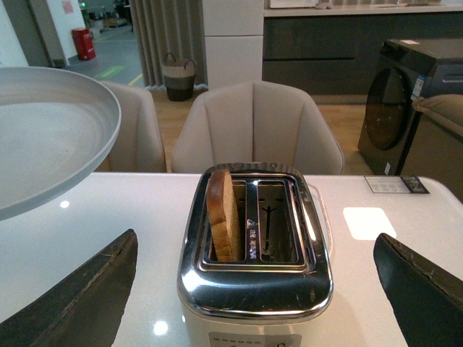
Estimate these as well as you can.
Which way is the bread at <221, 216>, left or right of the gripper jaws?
left
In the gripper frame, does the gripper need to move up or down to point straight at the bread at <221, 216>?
down
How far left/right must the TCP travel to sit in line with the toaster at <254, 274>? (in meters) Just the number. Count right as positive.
0.014
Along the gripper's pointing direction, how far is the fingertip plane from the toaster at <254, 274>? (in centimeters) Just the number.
11.8
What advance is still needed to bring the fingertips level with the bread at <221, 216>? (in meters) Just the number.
0.171
